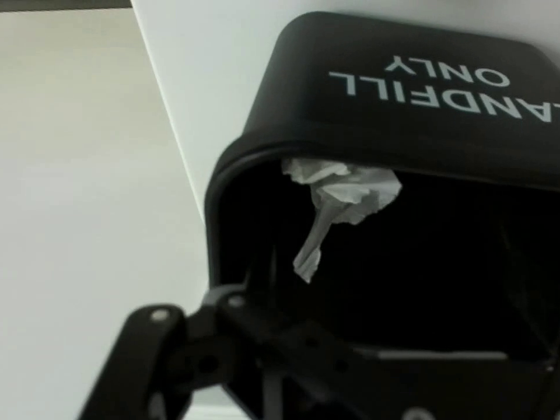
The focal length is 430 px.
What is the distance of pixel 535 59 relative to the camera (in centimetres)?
24.1

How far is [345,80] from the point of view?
0.187m

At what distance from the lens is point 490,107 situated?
0.181 metres

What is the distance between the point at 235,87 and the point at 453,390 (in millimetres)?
262

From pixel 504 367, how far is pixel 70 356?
43.6 cm

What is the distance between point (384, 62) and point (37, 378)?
422 mm

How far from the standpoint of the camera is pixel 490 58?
0.232 m

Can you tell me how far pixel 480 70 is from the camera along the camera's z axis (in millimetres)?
216

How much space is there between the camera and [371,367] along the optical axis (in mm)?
82

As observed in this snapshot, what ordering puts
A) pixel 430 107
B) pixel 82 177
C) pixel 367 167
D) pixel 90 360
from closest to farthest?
pixel 367 167 < pixel 430 107 < pixel 90 360 < pixel 82 177

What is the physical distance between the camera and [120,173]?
50.5 cm

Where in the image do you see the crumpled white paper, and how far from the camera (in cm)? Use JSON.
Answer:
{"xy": [352, 193], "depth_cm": 16.5}

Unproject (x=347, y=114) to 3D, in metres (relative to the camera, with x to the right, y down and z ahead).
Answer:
(0.026, -0.037, 0.162)

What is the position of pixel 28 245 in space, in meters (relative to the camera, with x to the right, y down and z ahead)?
(-0.272, 0.039, 0.486)

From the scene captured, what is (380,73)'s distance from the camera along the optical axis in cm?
19.7

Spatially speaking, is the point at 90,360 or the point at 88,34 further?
the point at 88,34

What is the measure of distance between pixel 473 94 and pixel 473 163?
0.063 meters
